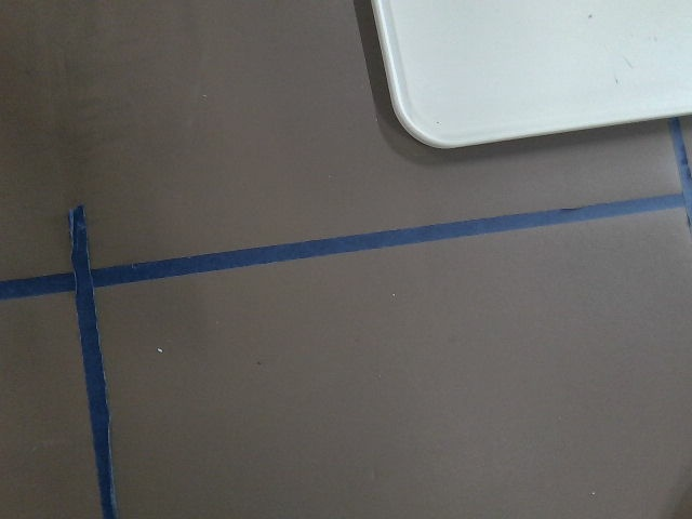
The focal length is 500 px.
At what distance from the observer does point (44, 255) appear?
0.874ft

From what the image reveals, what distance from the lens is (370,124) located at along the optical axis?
1.023 feet

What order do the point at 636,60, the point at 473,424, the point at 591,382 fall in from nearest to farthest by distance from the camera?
the point at 473,424 < the point at 591,382 < the point at 636,60

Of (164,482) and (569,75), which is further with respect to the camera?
(569,75)

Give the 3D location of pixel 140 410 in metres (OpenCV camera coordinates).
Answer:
(-0.111, 0.080, 0.270)

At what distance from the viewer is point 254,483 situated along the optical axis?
11.03 inches

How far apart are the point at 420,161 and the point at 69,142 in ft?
0.66

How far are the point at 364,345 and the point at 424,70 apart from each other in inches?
6.98

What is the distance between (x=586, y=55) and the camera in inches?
13.73

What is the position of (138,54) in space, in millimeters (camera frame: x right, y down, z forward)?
(-118, -118, 285)

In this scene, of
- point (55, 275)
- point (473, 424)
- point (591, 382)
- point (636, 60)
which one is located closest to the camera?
point (55, 275)

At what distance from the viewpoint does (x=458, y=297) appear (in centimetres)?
31.6

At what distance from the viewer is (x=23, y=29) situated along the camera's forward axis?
273 millimetres

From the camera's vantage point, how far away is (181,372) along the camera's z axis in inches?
10.89

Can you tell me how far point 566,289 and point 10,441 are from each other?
13.17 inches

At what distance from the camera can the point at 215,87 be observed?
0.29 meters

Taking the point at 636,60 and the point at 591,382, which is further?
the point at 636,60

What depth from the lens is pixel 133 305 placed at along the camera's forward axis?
27.4 centimetres

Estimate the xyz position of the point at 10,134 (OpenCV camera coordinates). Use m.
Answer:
(-0.180, -0.068, 0.267)

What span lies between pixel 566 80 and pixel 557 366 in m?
0.19

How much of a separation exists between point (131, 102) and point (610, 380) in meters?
0.34

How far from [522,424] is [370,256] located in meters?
0.14

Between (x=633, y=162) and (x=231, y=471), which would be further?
(x=633, y=162)
